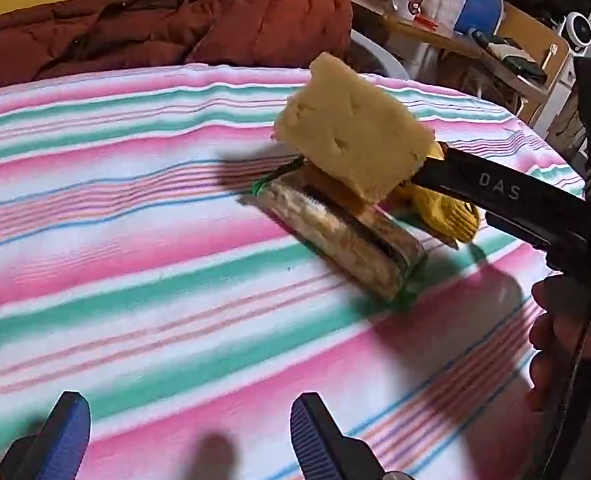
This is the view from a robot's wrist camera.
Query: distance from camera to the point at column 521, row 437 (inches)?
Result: 7.4
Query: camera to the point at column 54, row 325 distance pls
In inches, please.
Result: 5.7
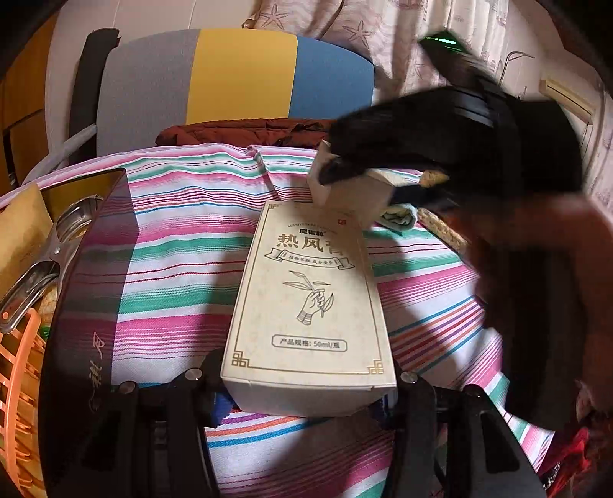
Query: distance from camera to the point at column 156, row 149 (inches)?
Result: 10.9
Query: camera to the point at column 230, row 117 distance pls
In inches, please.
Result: 27.0
